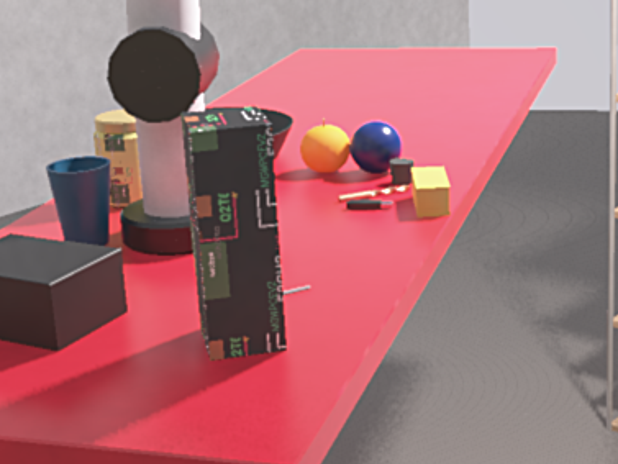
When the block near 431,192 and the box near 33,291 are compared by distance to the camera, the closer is the box.
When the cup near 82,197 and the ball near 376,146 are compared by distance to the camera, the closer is the cup.
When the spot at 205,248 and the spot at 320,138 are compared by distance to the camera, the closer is the spot at 205,248.
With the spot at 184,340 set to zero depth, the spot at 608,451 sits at 63.1 inches.
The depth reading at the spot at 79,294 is 43.0 inches.
